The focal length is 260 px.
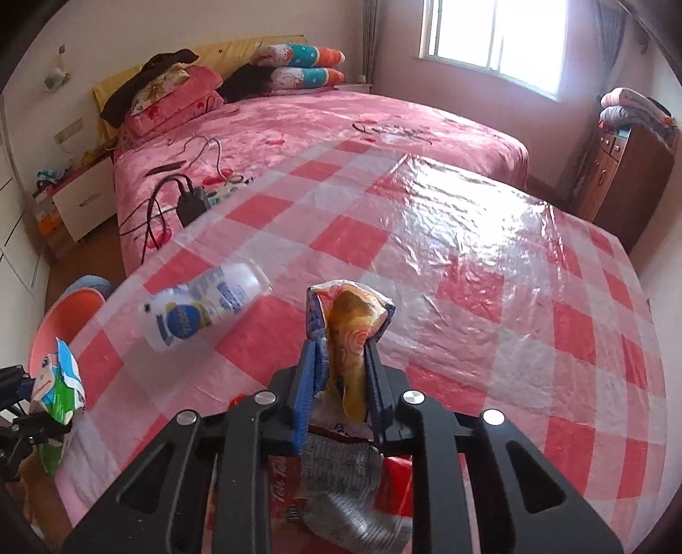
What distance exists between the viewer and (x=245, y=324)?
0.167 meters

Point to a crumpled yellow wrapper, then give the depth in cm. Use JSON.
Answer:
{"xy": [352, 336], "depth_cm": 11.4}

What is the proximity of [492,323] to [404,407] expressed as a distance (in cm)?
13.3

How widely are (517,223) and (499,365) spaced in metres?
0.204

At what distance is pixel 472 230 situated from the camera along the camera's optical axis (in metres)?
0.249

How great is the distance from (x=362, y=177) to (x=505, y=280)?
21.1cm

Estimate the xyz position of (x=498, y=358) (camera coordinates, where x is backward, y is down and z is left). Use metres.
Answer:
(-0.152, 0.052, -0.105)

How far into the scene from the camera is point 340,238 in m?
0.231

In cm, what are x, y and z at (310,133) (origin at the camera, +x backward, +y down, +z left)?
(-75.4, -48.4, 10.7)

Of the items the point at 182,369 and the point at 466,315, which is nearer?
the point at 182,369

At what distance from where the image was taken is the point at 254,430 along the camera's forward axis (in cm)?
6.2

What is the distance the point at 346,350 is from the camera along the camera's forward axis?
112 mm

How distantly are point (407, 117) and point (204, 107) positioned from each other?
1.238 metres

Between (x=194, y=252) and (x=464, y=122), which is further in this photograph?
(x=464, y=122)

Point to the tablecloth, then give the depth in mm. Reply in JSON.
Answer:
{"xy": [469, 221], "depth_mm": 258}

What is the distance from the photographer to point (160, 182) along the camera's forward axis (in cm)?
25.7

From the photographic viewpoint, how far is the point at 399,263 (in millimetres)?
210

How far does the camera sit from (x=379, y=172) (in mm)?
330

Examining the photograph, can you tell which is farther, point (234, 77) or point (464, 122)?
point (234, 77)
